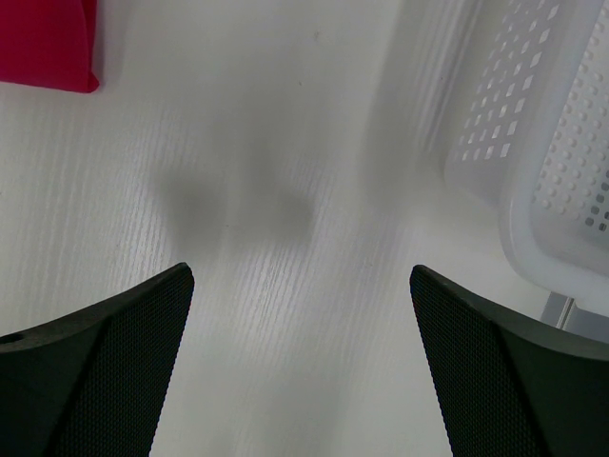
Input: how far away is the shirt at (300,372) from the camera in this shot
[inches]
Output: 9.9
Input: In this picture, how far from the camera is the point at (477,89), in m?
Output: 0.223
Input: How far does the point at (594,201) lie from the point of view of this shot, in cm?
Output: 27.9
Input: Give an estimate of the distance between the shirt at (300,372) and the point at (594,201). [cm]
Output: 25.3
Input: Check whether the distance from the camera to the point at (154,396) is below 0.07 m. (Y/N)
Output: N
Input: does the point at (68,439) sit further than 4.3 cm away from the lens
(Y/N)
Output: Y
